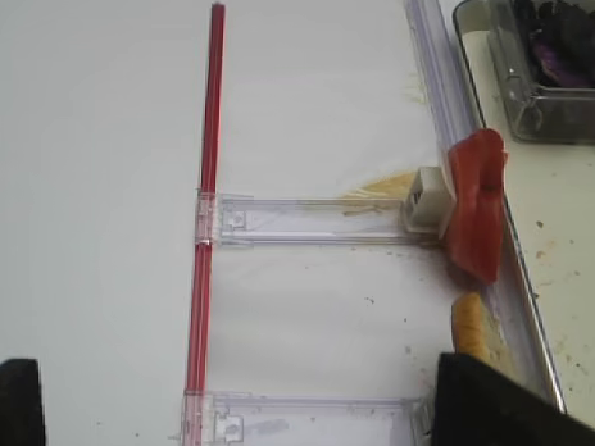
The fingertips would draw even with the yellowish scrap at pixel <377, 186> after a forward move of 305 mm.
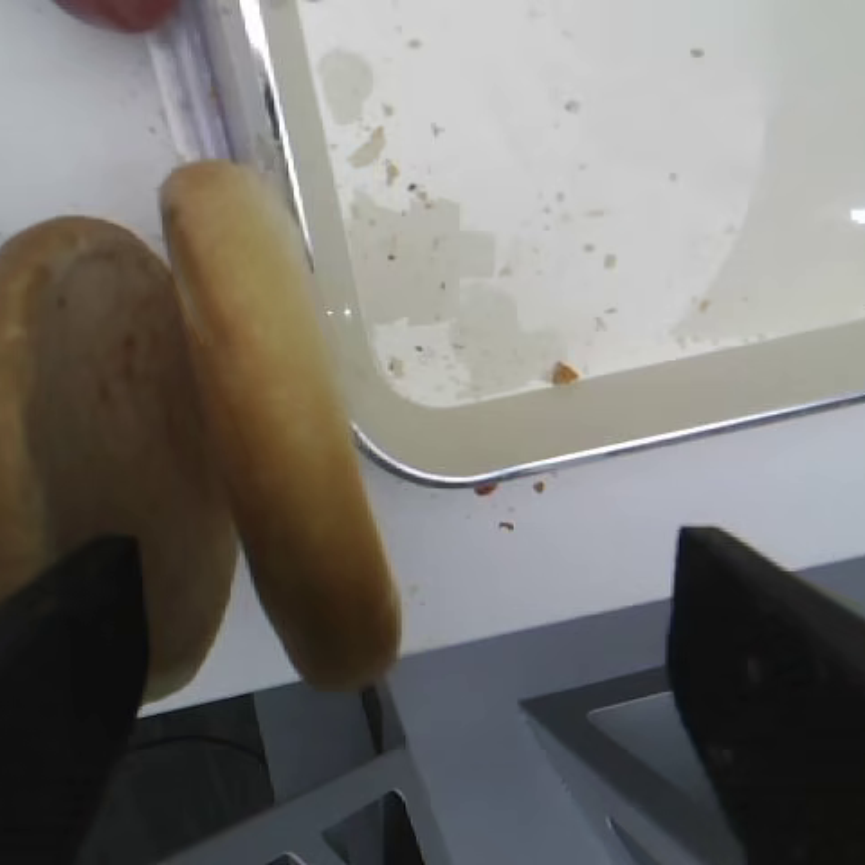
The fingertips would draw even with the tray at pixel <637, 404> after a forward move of 92 mm.
